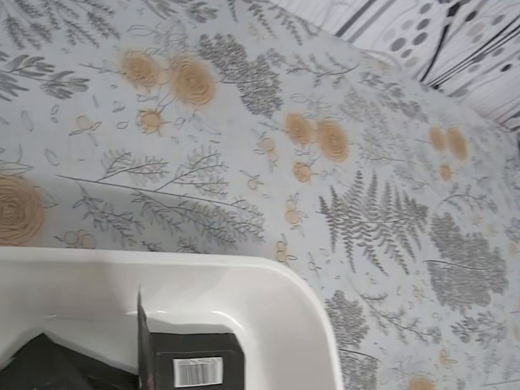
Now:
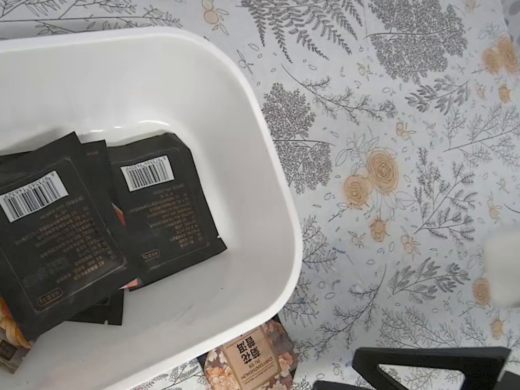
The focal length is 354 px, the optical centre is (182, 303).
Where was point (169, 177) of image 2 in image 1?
[217, 380]
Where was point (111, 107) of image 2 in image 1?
[186, 297]
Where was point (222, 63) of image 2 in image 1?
[311, 302]
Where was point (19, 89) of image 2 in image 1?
[106, 282]
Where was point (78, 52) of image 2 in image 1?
[178, 268]
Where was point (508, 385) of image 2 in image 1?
out of view
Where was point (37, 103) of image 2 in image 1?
[118, 290]
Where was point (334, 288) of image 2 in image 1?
out of view
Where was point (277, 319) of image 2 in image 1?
out of view
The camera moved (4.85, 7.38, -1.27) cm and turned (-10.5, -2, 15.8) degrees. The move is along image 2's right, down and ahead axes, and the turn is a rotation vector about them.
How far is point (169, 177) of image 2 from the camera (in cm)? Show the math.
Match in image 1: (217, 380)
Lens distortion: small, but non-square pixels can throw off triangulation
Estimated depth ≈ 24.4 cm
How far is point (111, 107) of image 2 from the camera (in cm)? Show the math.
Match in image 1: (186, 297)
Lens distortion: small, but non-square pixels can throw off triangulation
Estimated depth ≈ 22.6 cm
